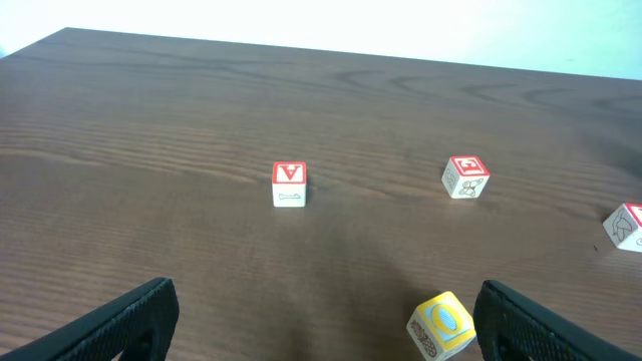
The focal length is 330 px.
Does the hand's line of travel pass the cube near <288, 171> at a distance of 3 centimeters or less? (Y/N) N
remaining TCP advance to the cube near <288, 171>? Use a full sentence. Looking down the gripper's axis, the fingertips are behind the cube near <288, 171> by 20.1 centimeters.
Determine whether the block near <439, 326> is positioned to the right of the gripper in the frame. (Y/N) Y
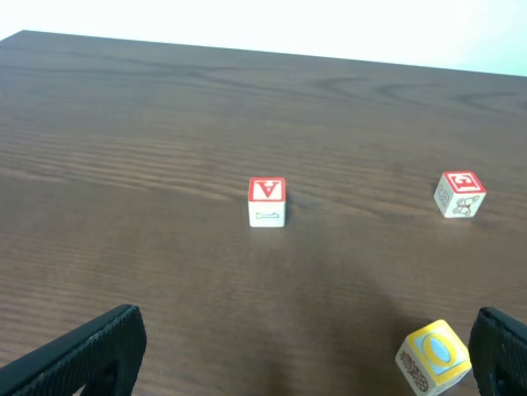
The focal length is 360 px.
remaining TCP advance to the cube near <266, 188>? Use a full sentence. Looking down the gripper's axis, the fingertips are behind the cube near <266, 188> by 20.1 centimeters.
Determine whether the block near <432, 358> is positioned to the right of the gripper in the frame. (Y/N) Y
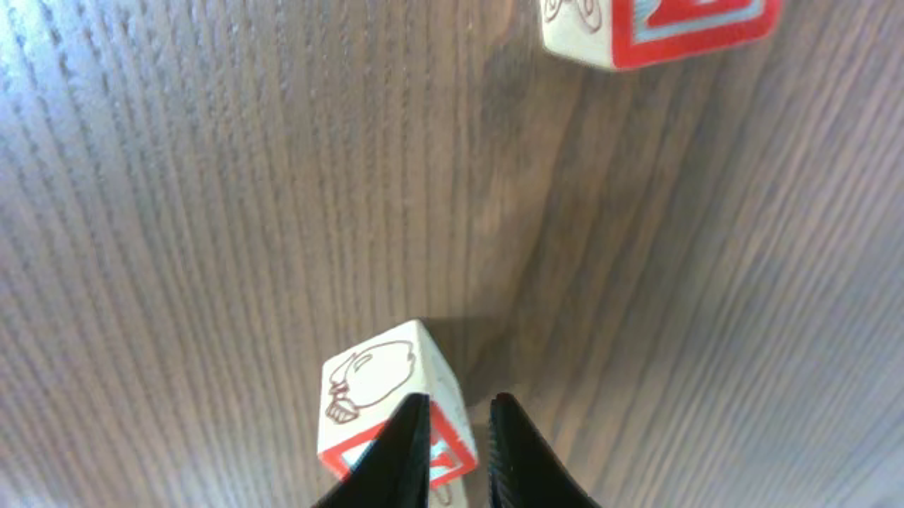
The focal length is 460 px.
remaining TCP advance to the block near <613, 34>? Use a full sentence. Looking down the gripper's axis, the fingertips are behind the block near <613, 34> by 0.8 centimeters.
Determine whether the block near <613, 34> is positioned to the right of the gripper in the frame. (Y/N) Y
